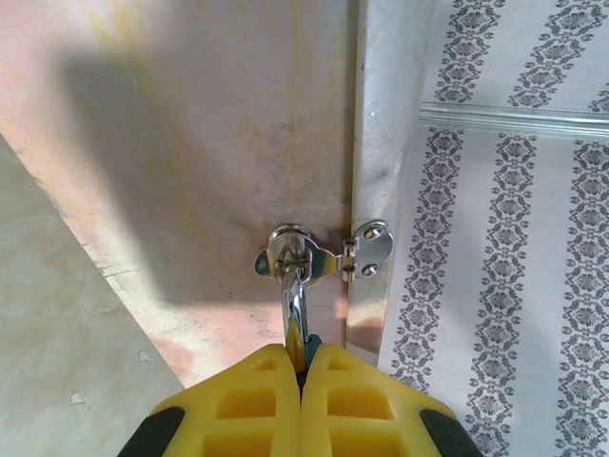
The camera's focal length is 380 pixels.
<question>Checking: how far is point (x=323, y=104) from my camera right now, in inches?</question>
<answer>2.9</answer>
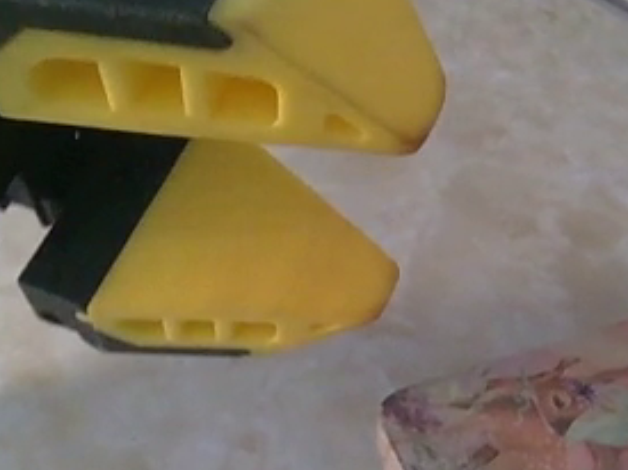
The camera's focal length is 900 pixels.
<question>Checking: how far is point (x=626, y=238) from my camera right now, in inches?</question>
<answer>20.4</answer>
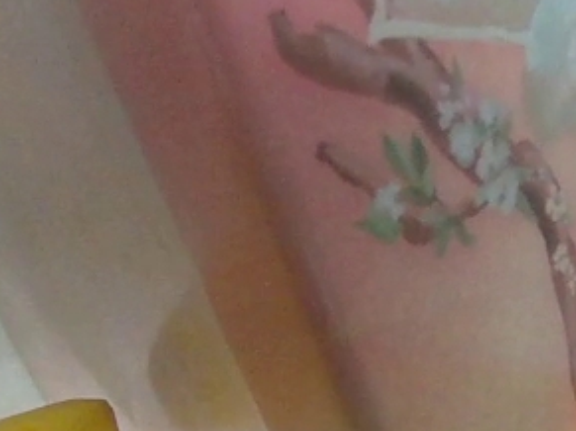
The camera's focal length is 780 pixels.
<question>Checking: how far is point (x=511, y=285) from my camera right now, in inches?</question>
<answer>2.6</answer>
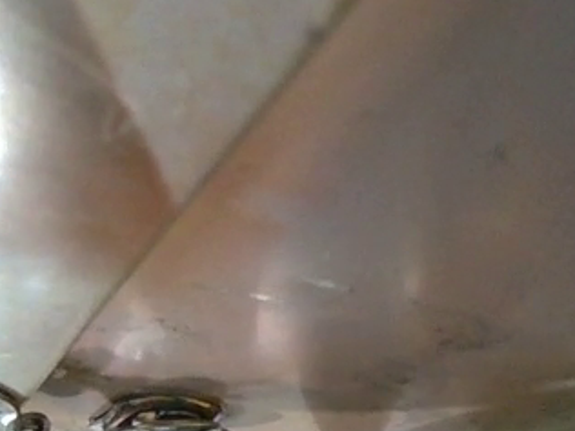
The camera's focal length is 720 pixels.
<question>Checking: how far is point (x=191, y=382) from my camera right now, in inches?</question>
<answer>3.3</answer>
